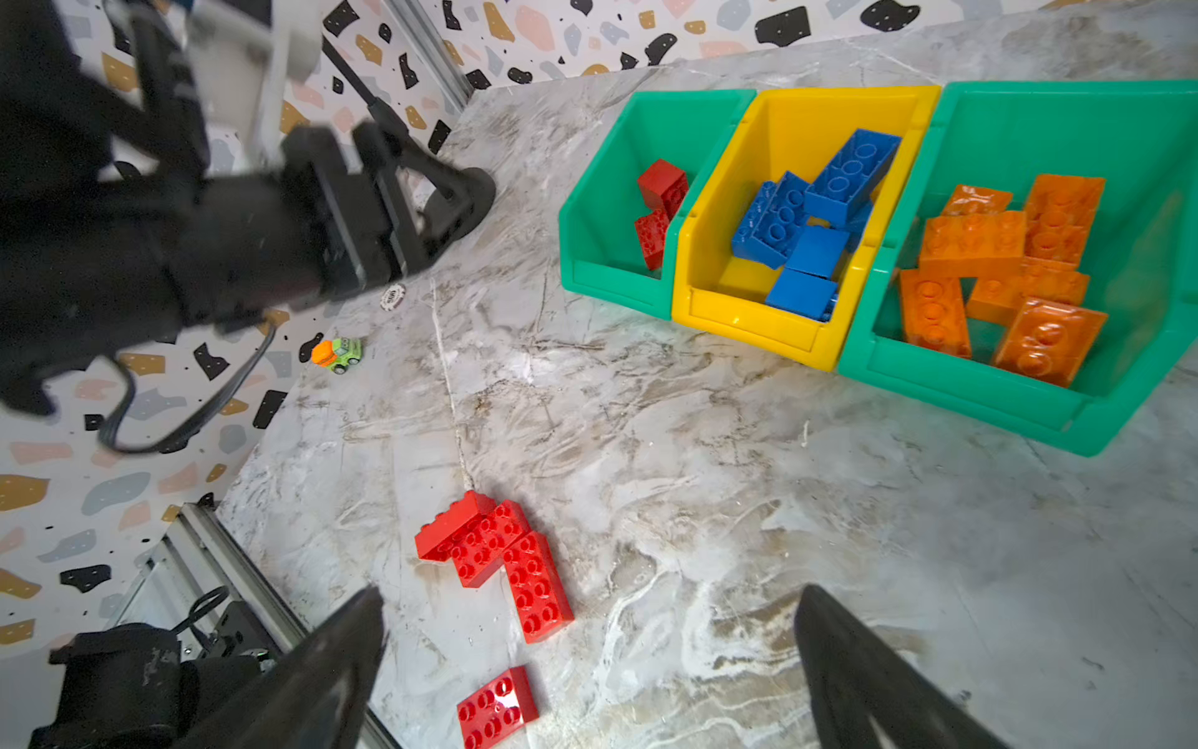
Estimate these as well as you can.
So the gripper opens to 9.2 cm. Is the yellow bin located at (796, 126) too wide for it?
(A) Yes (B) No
(A) Yes
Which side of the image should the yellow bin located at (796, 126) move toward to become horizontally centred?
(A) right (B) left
(B) left
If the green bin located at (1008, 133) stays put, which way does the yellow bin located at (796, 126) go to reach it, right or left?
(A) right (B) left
(A) right
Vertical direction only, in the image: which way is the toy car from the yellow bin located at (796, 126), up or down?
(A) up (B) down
(B) down
